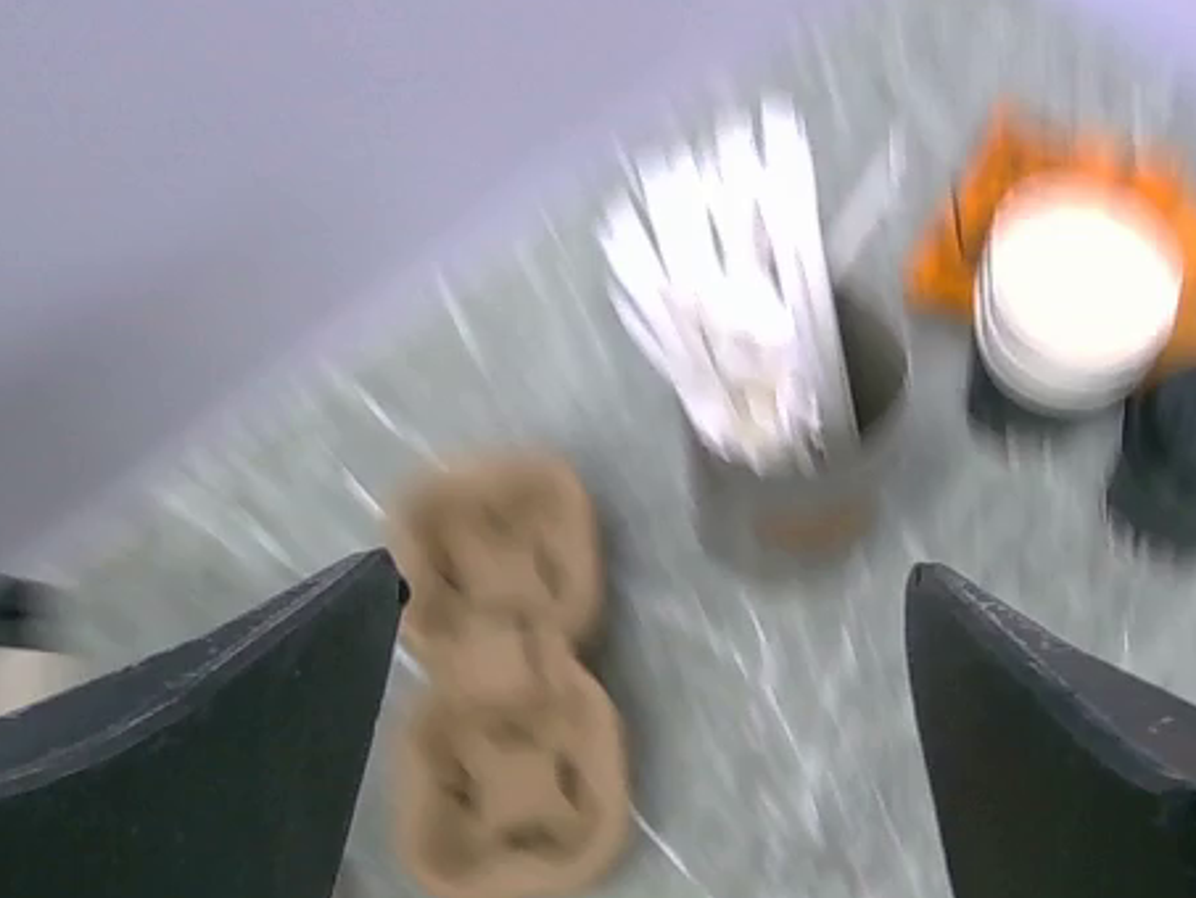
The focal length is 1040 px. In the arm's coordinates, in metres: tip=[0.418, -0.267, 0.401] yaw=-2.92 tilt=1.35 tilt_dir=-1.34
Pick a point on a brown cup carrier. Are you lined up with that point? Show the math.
Brown cup carrier: at (508, 706)
Going straight down, the gripper lands at: (702, 861)
Offset right in the picture ≈ -0.092 m
Offset up in the picture ≈ 0.064 m
Picture right, in the arm's axes = (cos(yaw), sin(yaw)) = (cos(-2.92), sin(-2.92)) = (-0.976, -0.220)
Picture up, in the arm's axes = (-sin(yaw), cos(yaw)) = (0.220, -0.976)
Move = offset right · picture right + offset up · picture up = -0.092 · (-0.976, -0.220) + 0.064 · (0.220, -0.976) = (0.104, -0.042) m
Target = tip + move = (0.418, -0.267) + (0.104, -0.042) = (0.522, -0.309) m
Distance to move = √(0.104² + (-0.042)²) = 0.112 m
Lined up (within 0.02 m)? 0.112 ≥ 0.02, so no
